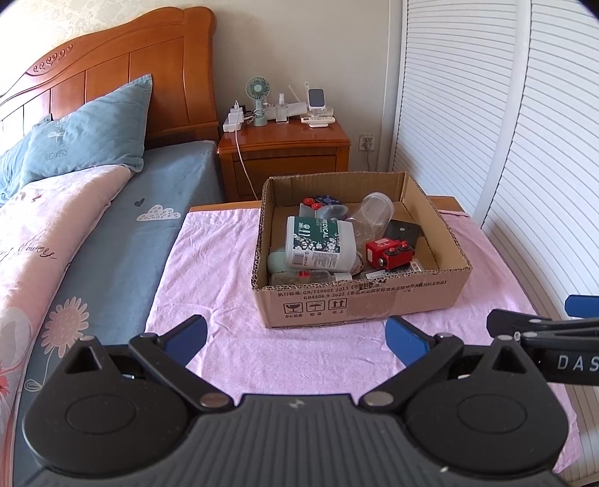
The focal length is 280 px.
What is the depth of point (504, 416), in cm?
4.2
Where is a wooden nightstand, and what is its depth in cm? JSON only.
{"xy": [284, 149], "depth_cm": 93.5}
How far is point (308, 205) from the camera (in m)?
0.446
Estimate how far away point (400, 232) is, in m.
0.406
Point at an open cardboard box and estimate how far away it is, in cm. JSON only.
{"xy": [359, 299], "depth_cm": 29.5}
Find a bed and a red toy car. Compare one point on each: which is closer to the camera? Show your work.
Bed: at (112, 224), depth ≈ 64.4 cm
Red toy car: at (389, 255), depth ≈ 33.5 cm
Depths: 33.5 < 64.4
Answer: red toy car
